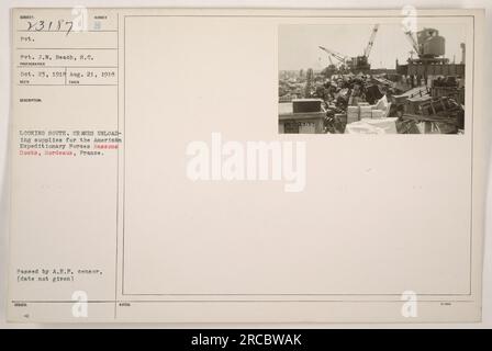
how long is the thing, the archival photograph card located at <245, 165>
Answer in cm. Best guess, 28.1 cm.
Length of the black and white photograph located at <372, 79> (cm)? I'd say 10.9 cm.
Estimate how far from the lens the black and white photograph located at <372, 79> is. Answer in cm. Somewhere near 43.5 cm.
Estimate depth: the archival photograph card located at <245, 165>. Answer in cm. 43.5 cm from the camera.
